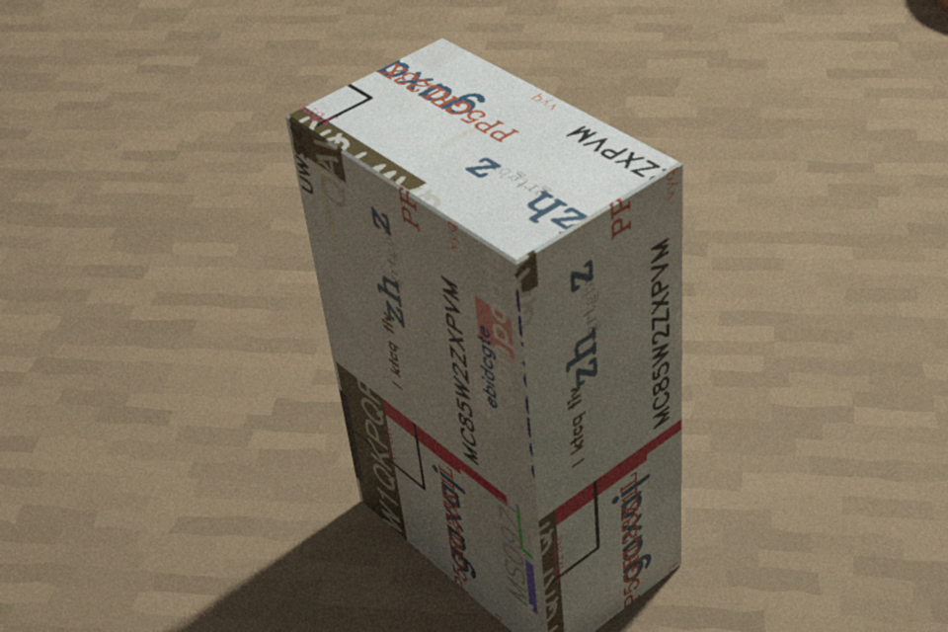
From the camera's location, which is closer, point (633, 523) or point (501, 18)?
point (633, 523)

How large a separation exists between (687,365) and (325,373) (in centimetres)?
14.7

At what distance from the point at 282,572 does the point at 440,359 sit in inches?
5.15

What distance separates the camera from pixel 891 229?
655 millimetres

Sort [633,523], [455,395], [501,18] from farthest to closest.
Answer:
[501,18], [633,523], [455,395]

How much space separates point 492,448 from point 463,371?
0.027 m

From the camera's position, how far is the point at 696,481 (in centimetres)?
55.1

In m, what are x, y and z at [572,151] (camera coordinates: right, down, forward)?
(0.028, -0.046, 0.422)

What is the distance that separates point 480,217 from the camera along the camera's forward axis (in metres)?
0.401

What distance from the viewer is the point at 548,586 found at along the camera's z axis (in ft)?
1.538

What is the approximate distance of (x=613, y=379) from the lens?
1.443ft

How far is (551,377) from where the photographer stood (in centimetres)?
41.9

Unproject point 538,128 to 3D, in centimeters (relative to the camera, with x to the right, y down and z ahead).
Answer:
(1.9, -5.4, 43.2)

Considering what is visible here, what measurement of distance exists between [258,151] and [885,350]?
323 millimetres

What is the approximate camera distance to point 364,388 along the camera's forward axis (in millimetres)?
503

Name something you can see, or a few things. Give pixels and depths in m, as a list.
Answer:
- box [503,331]: 0.408 m

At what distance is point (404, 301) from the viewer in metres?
0.447

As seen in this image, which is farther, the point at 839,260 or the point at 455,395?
the point at 839,260
